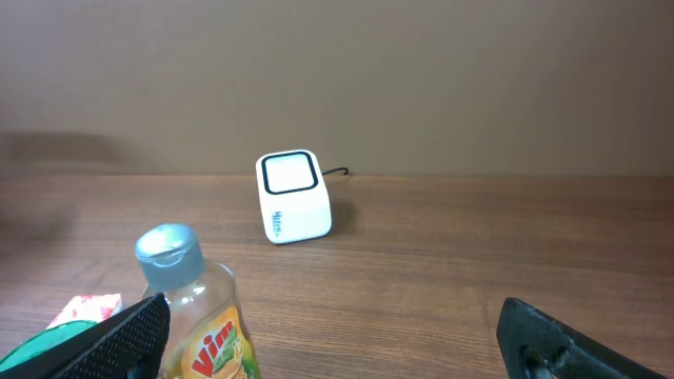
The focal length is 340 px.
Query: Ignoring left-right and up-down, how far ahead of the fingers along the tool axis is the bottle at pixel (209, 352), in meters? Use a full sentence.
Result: The remaining forward travel before the fingers are even with the bottle at pixel (209, 352) is 0.063 meters.
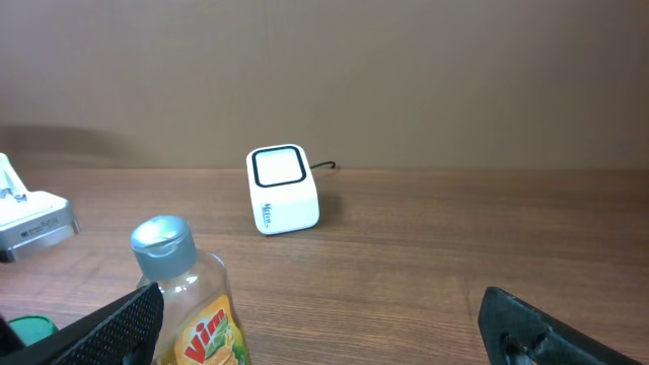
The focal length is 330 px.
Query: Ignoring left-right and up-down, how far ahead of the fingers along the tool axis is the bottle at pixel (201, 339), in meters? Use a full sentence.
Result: The remaining forward travel before the fingers are even with the bottle at pixel (201, 339) is 0.063 meters.
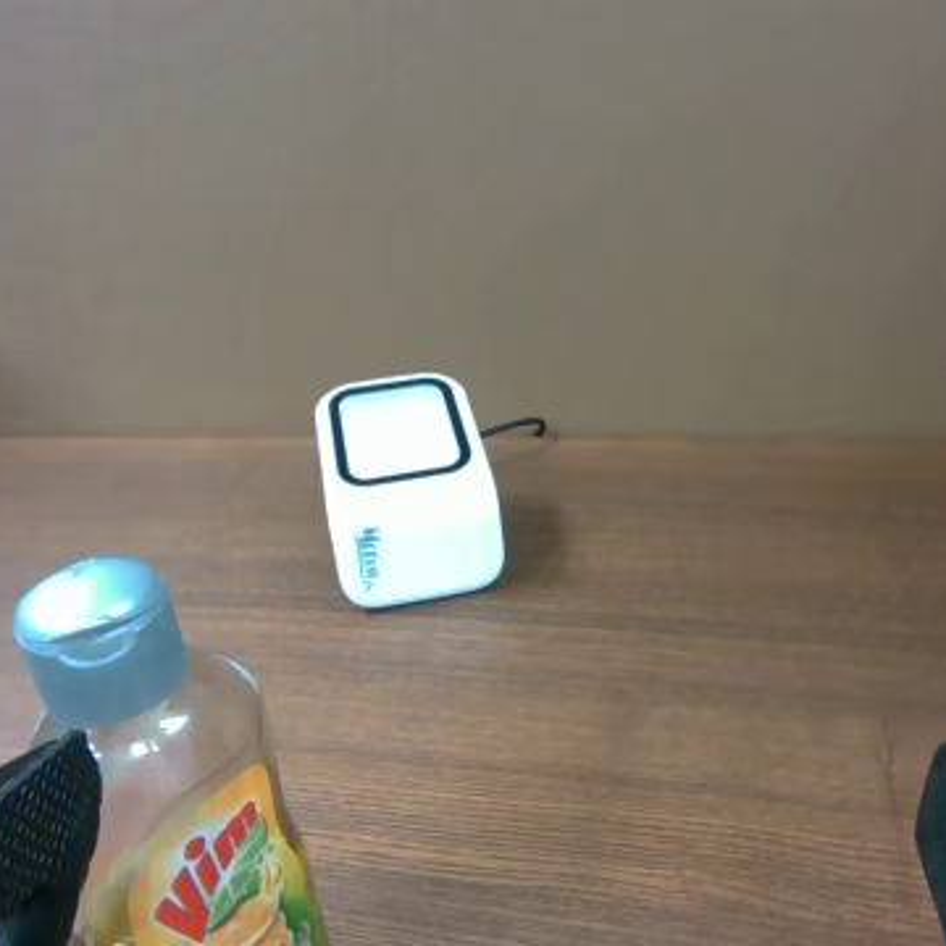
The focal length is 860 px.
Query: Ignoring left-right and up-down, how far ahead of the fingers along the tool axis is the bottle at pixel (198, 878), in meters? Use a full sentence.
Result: The remaining forward travel before the fingers are even with the bottle at pixel (198, 878) is 0.063 meters.
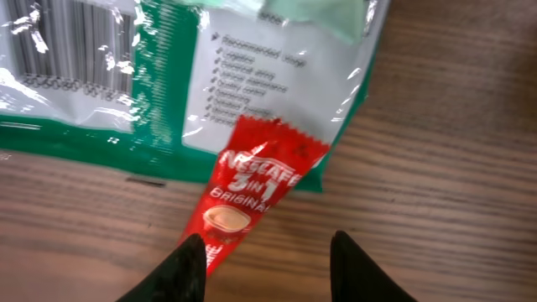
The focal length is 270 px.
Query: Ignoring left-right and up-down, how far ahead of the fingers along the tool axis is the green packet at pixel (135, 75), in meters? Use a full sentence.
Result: The remaining forward travel before the fingers are even with the green packet at pixel (135, 75) is 0.027 meters.
